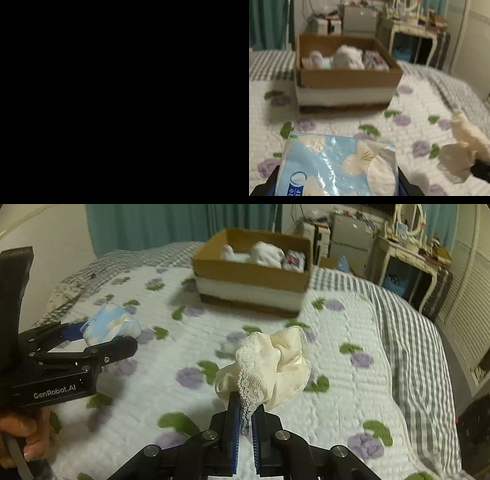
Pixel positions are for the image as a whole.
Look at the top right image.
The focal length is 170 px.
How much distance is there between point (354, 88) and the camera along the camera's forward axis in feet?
1.100

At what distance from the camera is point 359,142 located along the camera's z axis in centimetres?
11.1

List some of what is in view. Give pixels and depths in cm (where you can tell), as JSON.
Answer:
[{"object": "cloth", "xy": [463, 151], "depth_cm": 15.8}, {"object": "cardboard box", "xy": [347, 74], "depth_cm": 30.7}, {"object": "blue flowered tissue pack", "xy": [335, 176], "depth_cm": 8.8}, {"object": "wardrobe", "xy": [485, 21]}, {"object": "dressing table", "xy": [416, 27], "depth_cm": 200.8}]

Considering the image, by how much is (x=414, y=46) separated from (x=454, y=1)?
1074mm

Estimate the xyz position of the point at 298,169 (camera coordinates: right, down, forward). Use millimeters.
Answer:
(-40, 40, 84)

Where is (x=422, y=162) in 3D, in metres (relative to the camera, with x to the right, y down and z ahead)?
(0.105, 0.117, 0.300)

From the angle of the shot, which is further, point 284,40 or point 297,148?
point 284,40

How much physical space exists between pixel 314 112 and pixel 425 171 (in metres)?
0.249

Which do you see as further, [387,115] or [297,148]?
[387,115]

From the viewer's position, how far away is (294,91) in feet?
1.252

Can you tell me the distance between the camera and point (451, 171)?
0.531 feet

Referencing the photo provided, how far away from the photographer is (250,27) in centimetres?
164.7

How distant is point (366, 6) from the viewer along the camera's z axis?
71.00 inches

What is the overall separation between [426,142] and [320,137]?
291mm

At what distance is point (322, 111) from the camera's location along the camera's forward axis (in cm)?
34.5

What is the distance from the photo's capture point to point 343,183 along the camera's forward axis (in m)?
0.086

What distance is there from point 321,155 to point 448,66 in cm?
285.4

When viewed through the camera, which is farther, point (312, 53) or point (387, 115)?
point (387, 115)
